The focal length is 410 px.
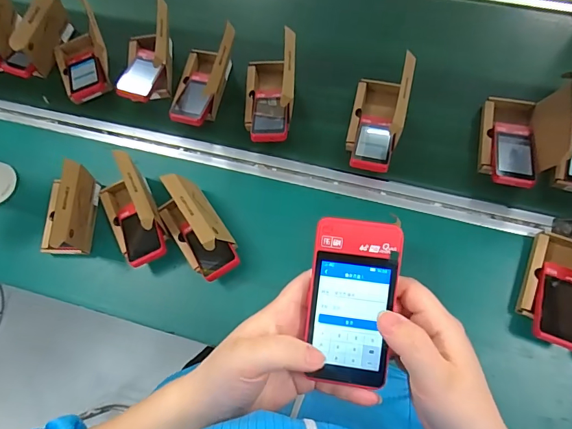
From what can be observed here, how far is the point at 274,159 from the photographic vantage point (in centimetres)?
78.5

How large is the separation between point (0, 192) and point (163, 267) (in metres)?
0.352

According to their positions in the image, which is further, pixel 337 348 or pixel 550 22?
pixel 550 22

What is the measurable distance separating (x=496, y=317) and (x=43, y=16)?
0.997 m

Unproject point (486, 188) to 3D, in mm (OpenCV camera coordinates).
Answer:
(349, -45, 717)

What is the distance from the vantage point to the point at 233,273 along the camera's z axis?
28.55 inches

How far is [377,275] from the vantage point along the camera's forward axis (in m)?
0.296

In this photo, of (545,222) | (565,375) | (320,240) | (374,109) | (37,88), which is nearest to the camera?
(320,240)

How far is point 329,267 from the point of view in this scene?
0.982ft

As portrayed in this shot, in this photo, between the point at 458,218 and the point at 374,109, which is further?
the point at 374,109

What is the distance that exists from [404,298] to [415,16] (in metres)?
0.833

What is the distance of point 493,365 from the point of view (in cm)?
63.0

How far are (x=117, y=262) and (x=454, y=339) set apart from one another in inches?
24.12

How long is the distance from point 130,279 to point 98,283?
57 millimetres

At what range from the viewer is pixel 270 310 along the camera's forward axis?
1.007 ft

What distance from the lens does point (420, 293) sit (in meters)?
0.297

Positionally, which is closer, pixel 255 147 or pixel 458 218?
pixel 458 218

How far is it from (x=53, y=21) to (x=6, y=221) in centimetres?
42.0

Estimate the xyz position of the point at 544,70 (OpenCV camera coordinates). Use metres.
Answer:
(0.536, -0.298, 0.853)

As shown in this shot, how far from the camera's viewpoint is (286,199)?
761 mm

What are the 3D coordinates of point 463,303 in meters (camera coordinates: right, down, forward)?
(0.293, 0.148, 0.680)

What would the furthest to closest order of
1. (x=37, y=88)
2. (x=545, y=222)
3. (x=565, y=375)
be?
(x=37, y=88)
(x=545, y=222)
(x=565, y=375)

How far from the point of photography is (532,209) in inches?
28.55
